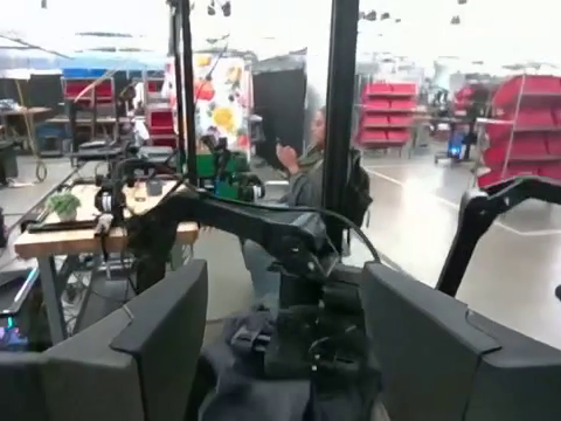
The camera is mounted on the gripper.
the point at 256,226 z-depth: 51.4 cm
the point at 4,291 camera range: 176.9 cm
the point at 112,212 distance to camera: 177.6 cm
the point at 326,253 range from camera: 51.1 cm
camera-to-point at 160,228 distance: 57.1 cm
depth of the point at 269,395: 50.6 cm
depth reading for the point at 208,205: 54.0 cm
